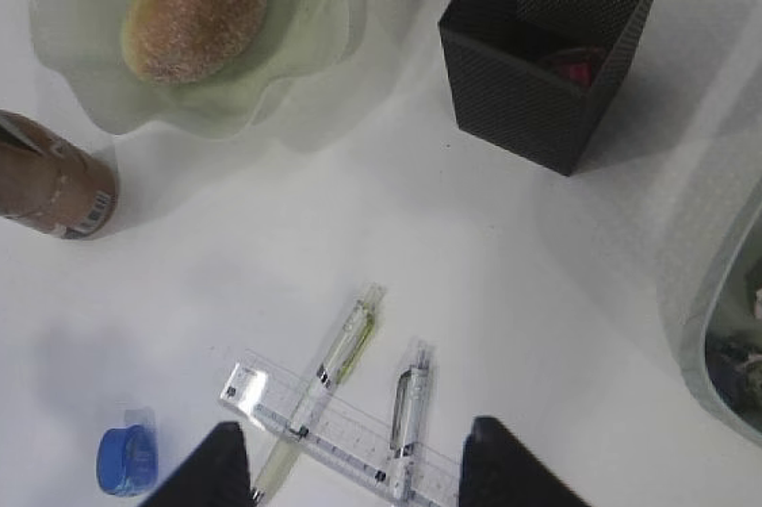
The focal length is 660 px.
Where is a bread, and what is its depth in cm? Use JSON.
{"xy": [177, 41], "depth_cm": 38.7}
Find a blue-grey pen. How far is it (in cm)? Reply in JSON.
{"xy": [409, 415], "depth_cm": 36.7}
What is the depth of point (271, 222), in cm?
41.1
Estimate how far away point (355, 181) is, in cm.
40.1
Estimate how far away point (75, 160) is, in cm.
39.9
